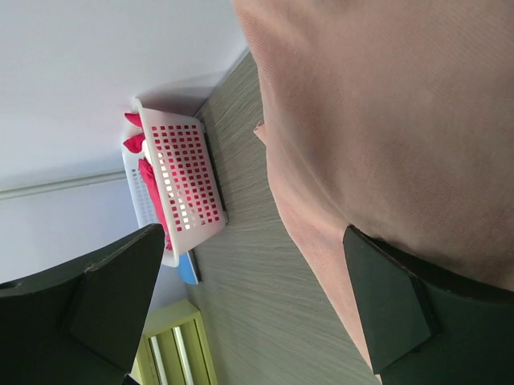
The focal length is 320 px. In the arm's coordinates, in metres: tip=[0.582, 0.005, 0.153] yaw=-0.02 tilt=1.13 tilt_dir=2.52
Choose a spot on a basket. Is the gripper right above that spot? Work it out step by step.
Basket: at (175, 138)
Spot straight below the gripper: (422, 187)
Gap right in the image ≈ -0.367 m
Gap up in the image ≈ -0.016 m (as if seen from straight overhead; perspective puts the point's pixel above the landing spot)
Image right, in the arm's axes = (cos(yaw), sin(yaw)) = (cos(-0.02), sin(-0.02)) = (1.000, -0.020)
Image up, in the arm's axes = (-sin(yaw), cos(yaw)) = (0.020, 1.000)
Move = gap right × image right + gap up × image up = -0.367 × (1.000, -0.020) + (-0.016) × (0.020, 1.000) = (-0.367, -0.009) m
New position = tip + move = (0.582, 0.005) + (-0.367, -0.009) = (0.215, -0.004) m
Length of the move = √((-0.367)² + (-0.009)²) = 0.367 m
Lined up (within 0.02 m)? 0.367 ≥ 0.02, so no
